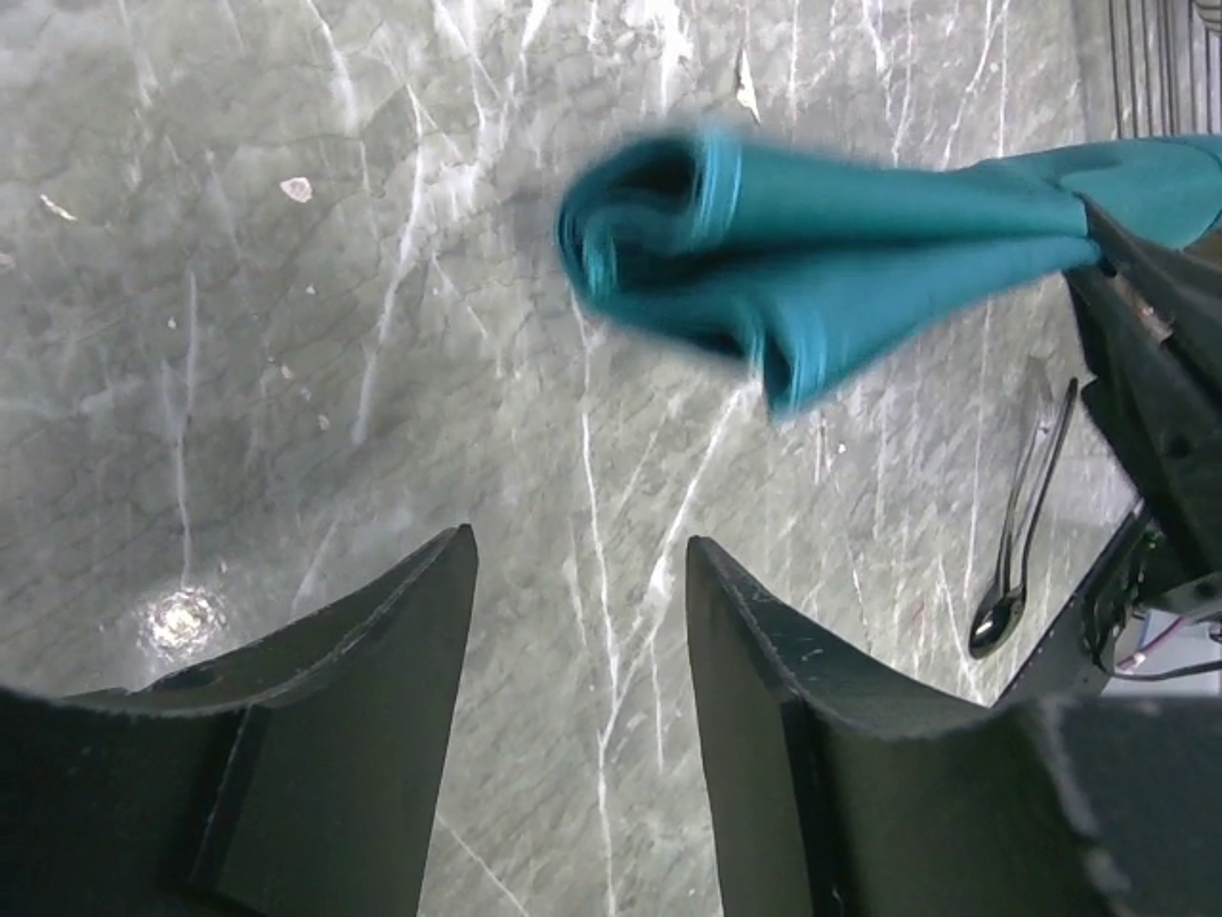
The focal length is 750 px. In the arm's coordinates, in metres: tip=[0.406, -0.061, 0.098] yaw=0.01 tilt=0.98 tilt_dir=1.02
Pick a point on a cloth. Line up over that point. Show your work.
Cloth: at (795, 262)
Going straight down, the gripper lands at: (404, 499)
Error right in the image ≈ 0.054 m
Error up in the image ≈ 0.061 m
Image right, in the arm's axes = (cos(yaw), sin(yaw)) = (cos(0.01), sin(0.01)) = (1.000, 0.010)
Image up, in the arm's axes = (-sin(yaw), cos(yaw)) = (-0.010, 1.000)
Move = error right × image right + error up × image up = 0.054 × (1.000, 0.010) + 0.061 × (-0.010, 1.000) = (0.053, 0.062) m
New position = tip + move = (0.406, -0.061) + (0.053, 0.062) = (0.459, 0.001) m
Distance to move = √(0.053² + 0.062²) = 0.082 m
Lined up already (within 0.02 m)? 0.082 ≥ 0.02, so no
